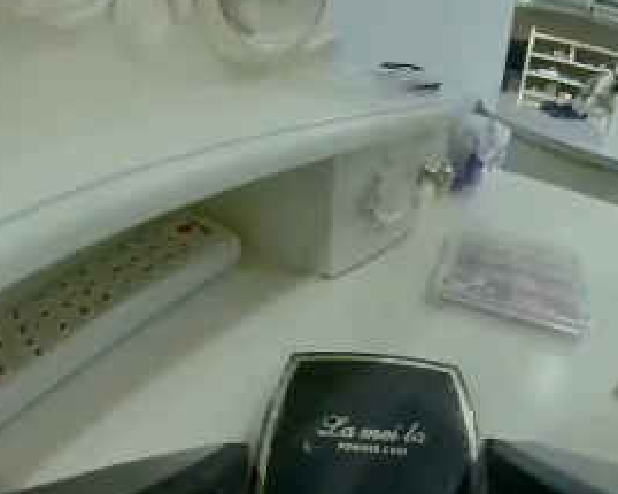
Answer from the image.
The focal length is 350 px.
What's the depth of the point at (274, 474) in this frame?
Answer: 96 mm.
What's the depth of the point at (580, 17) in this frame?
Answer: 2829 mm.
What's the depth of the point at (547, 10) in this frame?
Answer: 2997 mm.
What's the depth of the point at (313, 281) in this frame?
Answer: 191 mm.
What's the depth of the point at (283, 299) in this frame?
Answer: 179 mm.
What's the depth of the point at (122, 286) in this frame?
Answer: 157 mm.
